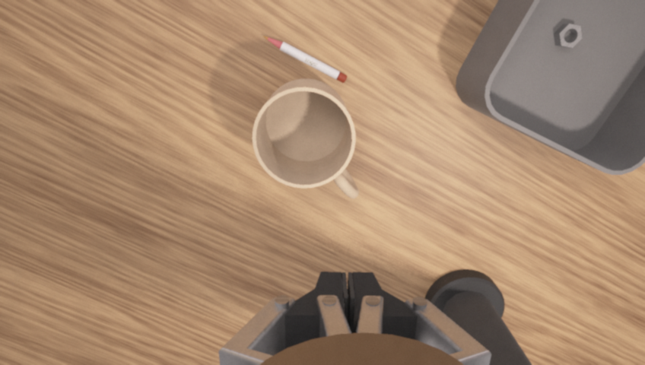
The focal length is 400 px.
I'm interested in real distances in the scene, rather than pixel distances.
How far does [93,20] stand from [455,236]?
1.399 ft

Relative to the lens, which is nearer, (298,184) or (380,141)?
(298,184)

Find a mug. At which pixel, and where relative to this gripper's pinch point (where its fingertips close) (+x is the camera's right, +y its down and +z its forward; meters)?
[306, 136], offset (-0.025, -0.090, 0.251)

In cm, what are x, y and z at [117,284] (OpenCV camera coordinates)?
(-23.9, 11.9, 46.1)

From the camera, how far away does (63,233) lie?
1.435 ft

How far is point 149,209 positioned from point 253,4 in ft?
0.78

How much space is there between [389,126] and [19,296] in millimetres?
469

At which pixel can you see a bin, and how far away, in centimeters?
[564, 81], 38.8 centimeters

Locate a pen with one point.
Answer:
[308,60]

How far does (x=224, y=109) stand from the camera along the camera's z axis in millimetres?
395

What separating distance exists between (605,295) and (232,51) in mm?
512

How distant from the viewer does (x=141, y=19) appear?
365 mm

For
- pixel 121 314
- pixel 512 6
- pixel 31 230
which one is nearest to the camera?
pixel 512 6

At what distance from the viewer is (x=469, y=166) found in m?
0.42

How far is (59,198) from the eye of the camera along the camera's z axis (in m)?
0.42

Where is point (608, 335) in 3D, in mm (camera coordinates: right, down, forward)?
(361, 194, 500)

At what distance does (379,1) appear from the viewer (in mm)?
364

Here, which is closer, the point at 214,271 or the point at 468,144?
the point at 468,144

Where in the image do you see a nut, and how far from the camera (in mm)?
[573,36], 369 mm

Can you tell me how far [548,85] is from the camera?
1.277 feet

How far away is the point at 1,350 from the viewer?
49.0cm
